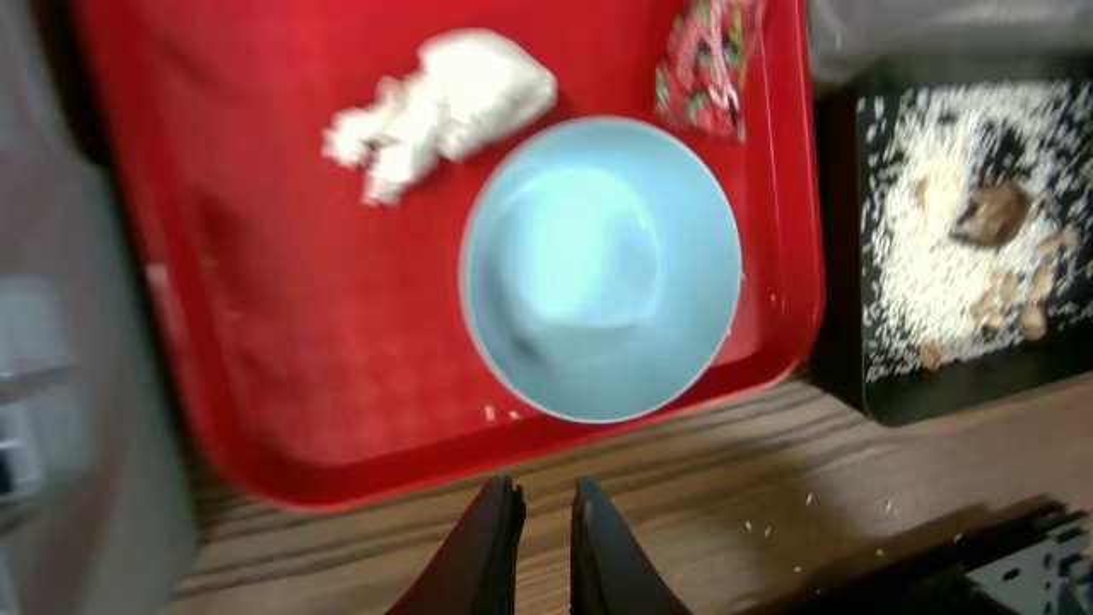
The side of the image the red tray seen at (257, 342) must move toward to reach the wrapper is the right.
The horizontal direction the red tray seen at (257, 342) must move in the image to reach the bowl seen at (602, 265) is right.
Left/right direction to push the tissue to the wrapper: right.
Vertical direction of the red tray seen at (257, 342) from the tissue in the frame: down
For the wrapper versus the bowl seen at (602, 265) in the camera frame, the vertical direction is up.
